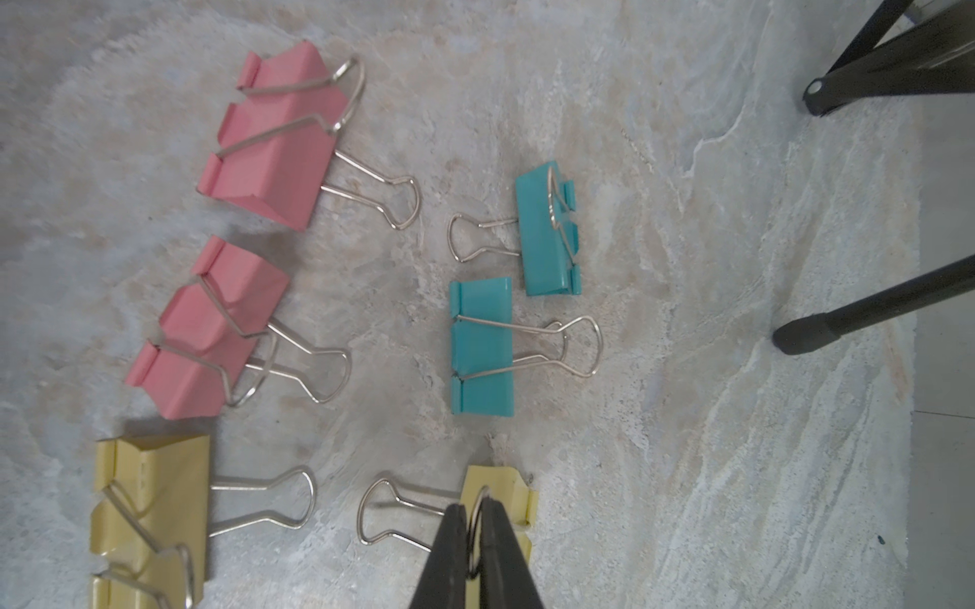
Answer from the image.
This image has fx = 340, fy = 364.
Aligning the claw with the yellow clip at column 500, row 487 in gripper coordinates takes 1.1 centimetres right and 3.1 centimetres down.
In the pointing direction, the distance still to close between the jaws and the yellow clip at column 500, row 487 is 3.5 centimetres.
